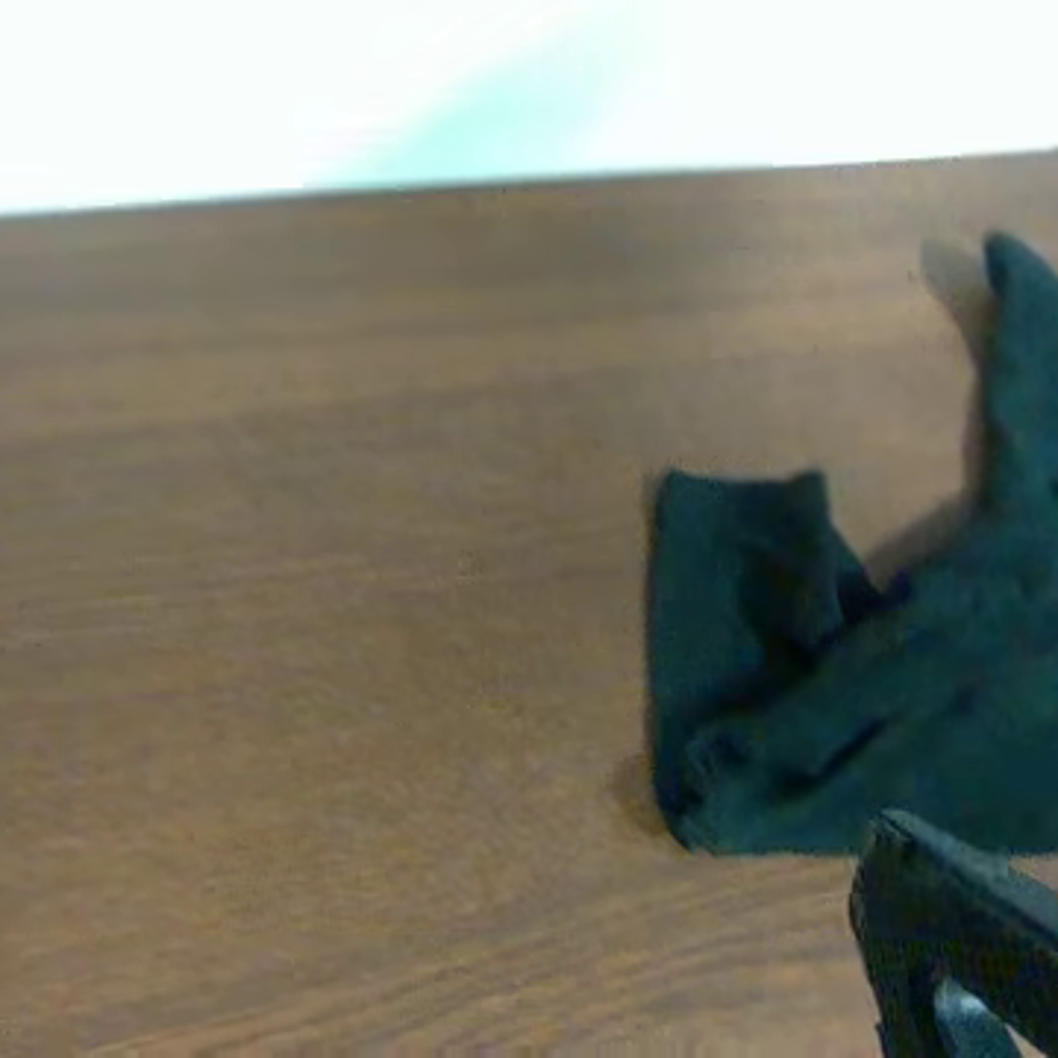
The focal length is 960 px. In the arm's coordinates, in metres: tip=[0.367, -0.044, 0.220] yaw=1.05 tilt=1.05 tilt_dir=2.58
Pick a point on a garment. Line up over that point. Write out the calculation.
Garment: pixel (985, 648)
Spot straight below the gripper: below the picture
Offset right in the picture ≈ 0.245 m
Offset up in the picture ≈ 0.145 m
Picture right, in the arm's axes = (cos(yaw), sin(yaw)) = (cos(1.05), sin(1.05)) = (0.498, 0.867)
Picture up, in the arm's axes = (-sin(yaw), cos(yaw)) = (-0.867, 0.498)
Move = offset right * picture right + offset up * picture up = 0.245 * (0.498, 0.867) + 0.145 * (-0.867, 0.498) = (-0.004, 0.285) m
New position = tip + move = (0.367, -0.044) + (-0.004, 0.285) = (0.363, 0.241) m
Length of the move = sqrt((-0.004)^2 + 0.285^2) = 0.285 m
Lined up before the move (within 0.02 m)? 0.285 >= 0.02, so no
